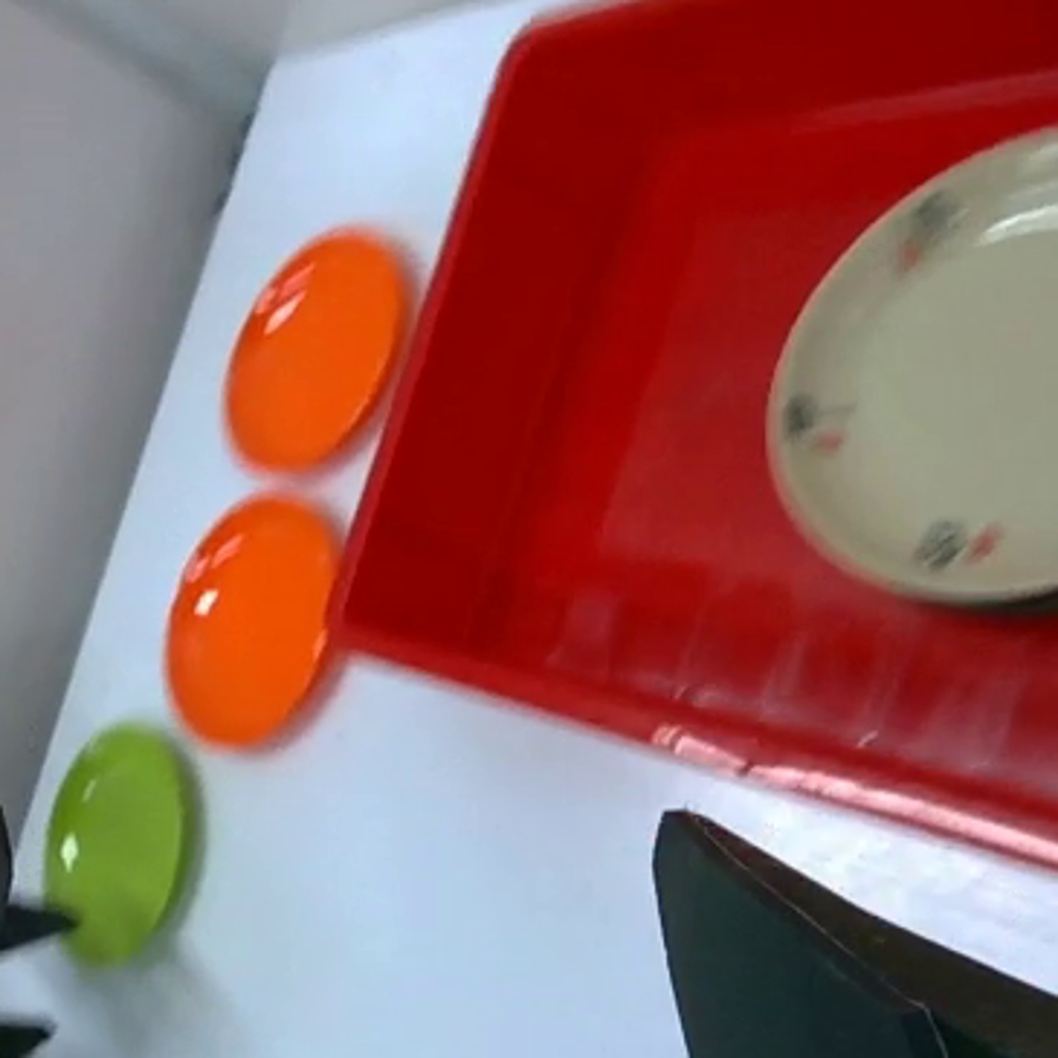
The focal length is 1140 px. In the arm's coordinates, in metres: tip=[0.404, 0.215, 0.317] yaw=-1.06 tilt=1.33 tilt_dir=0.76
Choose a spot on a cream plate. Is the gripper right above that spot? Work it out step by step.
Cream plate: pixel (1024, 384)
Going straight down, the gripper lands at: (1049, 993)
Error right in the image ≈ 0.038 m (as if seen from straight overhead; perspective puts the point's pixel left of the landing spot)
Error up in the image ≈ 0.184 m
Image right, in the arm's axes = (cos(yaw), sin(yaw)) = (cos(-1.06), sin(-1.06)) = (0.489, -0.872)
Image up, in the arm's axes = (-sin(yaw), cos(yaw)) = (0.872, 0.489)
Move = error right × image right + error up × image up = 0.038 × (0.489, -0.872) + 0.184 × (0.872, 0.489) = (0.179, 0.057) m
New position = tip + move = (0.404, 0.215) + (0.179, 0.057) = (0.583, 0.272) m
Distance to move = √(0.179² + 0.057²) = 0.188 m
Lined up (within 0.02 m)? 0.188 ≥ 0.02, so no
